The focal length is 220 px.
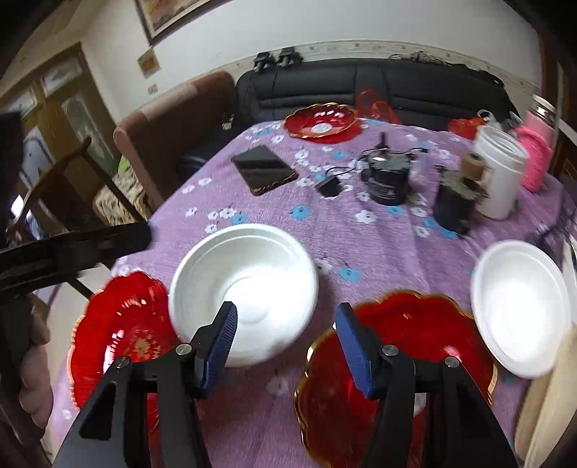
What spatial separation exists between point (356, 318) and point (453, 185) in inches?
7.84

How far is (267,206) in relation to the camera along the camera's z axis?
0.991 feet

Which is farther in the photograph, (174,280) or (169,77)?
(169,77)

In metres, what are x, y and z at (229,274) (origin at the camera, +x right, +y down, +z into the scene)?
(-0.057, 0.026, 0.224)

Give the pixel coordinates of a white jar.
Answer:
(499, 173)

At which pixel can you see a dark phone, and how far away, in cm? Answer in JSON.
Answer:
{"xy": [265, 173], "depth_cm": 34.9}

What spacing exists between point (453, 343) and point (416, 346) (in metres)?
0.033

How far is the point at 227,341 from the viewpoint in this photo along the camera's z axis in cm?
9.6

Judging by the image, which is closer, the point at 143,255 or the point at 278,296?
the point at 278,296

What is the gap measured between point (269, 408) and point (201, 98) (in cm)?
157.7

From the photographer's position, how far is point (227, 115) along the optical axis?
1324mm

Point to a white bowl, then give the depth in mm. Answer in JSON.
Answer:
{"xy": [252, 259], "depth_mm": 221}

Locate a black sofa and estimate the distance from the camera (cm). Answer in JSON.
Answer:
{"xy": [360, 86], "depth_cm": 90.0}

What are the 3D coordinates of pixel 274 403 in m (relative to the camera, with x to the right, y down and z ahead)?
(-0.008, 0.127, 0.151)

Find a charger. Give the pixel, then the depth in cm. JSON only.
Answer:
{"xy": [330, 187], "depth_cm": 28.3}

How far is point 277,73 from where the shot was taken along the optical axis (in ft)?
3.443

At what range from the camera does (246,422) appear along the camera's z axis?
0.143 metres

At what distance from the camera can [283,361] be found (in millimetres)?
172

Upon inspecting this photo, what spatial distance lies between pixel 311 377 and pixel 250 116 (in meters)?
1.492

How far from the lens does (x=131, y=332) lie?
0.686ft

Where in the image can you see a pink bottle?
[537,158]

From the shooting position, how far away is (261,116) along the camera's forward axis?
48.26 inches

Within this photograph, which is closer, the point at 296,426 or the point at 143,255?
the point at 296,426
